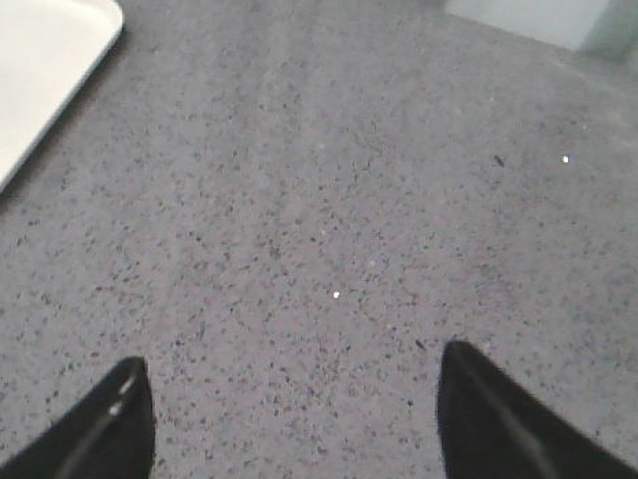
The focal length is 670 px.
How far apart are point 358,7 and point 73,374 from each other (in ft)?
1.292

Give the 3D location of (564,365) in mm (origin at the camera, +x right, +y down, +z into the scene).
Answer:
(122, 63, 347)

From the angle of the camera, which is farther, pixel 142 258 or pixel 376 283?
pixel 376 283

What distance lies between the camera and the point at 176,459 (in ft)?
0.864

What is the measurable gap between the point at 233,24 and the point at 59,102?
6.67 inches

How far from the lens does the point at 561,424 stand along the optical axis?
0.089 meters

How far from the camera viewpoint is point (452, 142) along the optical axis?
456 mm

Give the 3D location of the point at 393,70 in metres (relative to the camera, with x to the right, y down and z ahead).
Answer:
(0.055, -0.125, 0.500)

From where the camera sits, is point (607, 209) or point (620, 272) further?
point (607, 209)

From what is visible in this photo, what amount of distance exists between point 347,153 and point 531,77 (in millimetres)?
207

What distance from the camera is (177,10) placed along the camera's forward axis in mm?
483

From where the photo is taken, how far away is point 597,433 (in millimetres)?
323

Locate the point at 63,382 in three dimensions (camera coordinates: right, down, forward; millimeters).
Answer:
(-103, 57, 272)

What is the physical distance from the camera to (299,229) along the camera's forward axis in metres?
0.364

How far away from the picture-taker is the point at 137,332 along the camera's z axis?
0.969 feet

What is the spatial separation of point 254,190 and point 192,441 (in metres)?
0.152

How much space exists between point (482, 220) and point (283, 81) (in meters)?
0.162

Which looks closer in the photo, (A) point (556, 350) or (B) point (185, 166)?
(A) point (556, 350)

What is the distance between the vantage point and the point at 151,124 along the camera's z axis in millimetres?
391

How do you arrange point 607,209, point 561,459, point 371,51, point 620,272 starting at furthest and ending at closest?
point 371,51, point 607,209, point 620,272, point 561,459

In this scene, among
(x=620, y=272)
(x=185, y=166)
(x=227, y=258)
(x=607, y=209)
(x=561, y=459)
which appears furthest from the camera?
(x=607, y=209)

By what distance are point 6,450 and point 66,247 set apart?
100mm

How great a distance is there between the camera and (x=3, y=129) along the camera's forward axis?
1.164ft
